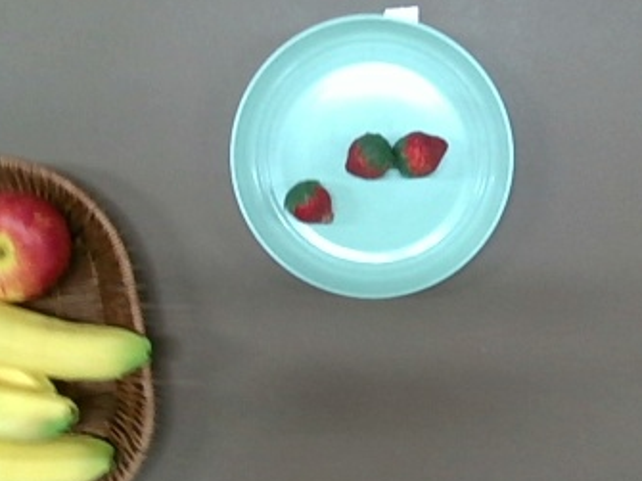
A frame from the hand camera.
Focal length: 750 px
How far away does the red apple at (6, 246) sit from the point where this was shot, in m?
Approximately 0.485 meters.
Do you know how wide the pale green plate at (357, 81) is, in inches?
Something like 7.8 inches.
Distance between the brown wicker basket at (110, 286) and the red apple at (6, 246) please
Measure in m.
Just about 0.079 meters.
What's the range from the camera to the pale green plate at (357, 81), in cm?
I'd estimate 52.9 centimeters.
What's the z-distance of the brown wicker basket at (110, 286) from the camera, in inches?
I'd estimate 21.3 inches.
